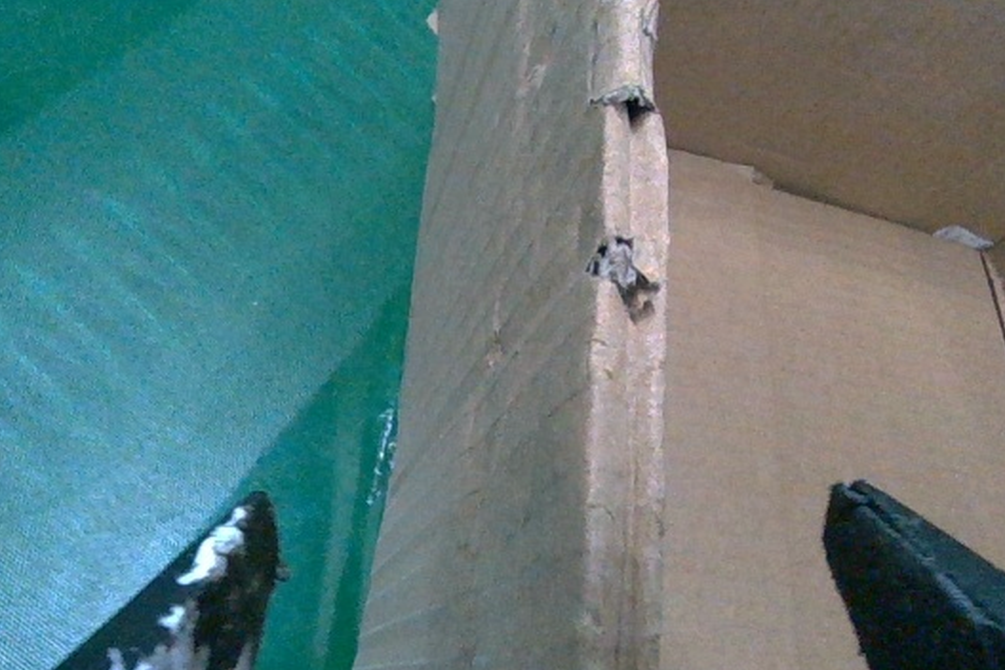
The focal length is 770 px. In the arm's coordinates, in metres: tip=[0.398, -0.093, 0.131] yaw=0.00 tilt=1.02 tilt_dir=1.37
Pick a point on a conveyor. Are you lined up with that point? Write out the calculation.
Conveyor: at (98, 250)
Where the gripper would land if lowered straight down: (559, 515)
Error right in the picture ≈ -0.102 m
Error up in the picture ≈ 0.128 m
Picture right, in the arm's axes = (cos(yaw), sin(yaw)) = (cos(0.00), sin(0.00)) = (1.000, 0.000)
Picture up, in the arm's axes = (-sin(yaw), cos(yaw)) = (0.000, 1.000)
Move = error right × picture right + error up × picture up = -0.102 × (1.000, 0.000) + 0.128 × (0.000, 1.000) = (-0.102, 0.128) m
Goal = tip + move = (0.398, -0.093) + (-0.102, 0.128) = (0.296, 0.035) m
Length of the move = √((-0.102)² + 0.128²) = 0.164 m
Lined up (within 0.02 m)? 0.164 ≥ 0.02, so no
